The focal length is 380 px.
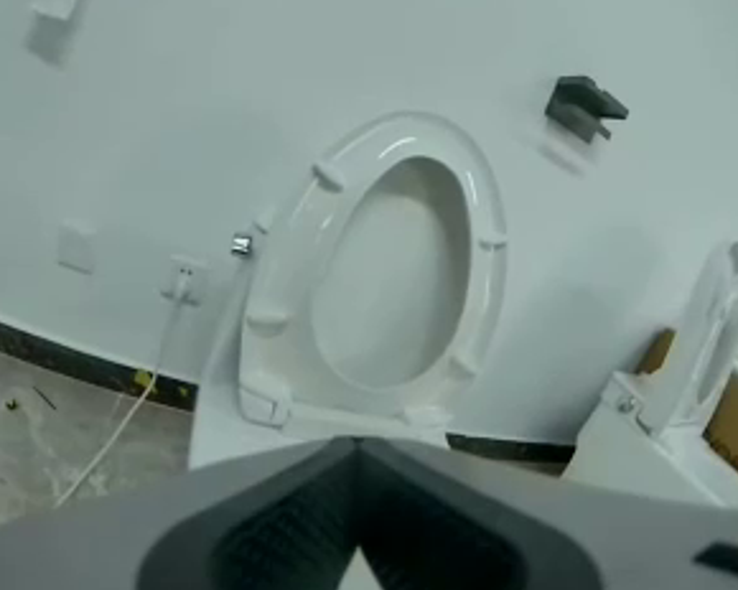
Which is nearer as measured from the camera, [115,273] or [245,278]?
[245,278]

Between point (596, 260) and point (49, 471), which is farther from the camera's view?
point (596, 260)

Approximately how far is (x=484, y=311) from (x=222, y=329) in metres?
0.371

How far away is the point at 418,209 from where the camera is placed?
54.2 centimetres

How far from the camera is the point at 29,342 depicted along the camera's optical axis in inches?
30.28

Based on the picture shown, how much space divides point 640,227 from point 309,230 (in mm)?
1087

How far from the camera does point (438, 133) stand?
1.593ft

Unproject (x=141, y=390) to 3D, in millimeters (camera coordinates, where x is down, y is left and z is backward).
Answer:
(252, 570, -881)

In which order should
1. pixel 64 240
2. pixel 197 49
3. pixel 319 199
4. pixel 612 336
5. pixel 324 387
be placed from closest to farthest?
pixel 319 199 → pixel 324 387 → pixel 197 49 → pixel 64 240 → pixel 612 336

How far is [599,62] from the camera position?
791mm

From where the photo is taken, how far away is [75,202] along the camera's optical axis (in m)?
0.675

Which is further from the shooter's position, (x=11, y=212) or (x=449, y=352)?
(x=11, y=212)

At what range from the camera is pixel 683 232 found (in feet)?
3.573

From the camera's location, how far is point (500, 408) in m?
1.195

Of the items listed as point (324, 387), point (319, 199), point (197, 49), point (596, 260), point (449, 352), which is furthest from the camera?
point (596, 260)

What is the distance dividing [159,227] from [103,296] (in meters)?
0.222

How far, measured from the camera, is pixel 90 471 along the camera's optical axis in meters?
0.671

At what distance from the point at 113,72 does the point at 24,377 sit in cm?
74.9

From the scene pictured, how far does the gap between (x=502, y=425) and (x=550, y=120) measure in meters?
0.955

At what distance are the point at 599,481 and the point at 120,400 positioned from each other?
1.282 meters

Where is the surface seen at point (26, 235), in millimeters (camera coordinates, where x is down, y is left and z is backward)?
(-114, 761, -674)

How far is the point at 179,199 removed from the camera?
0.728 meters

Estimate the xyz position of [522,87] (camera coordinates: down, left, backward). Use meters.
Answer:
(-0.478, -0.365, -0.782)
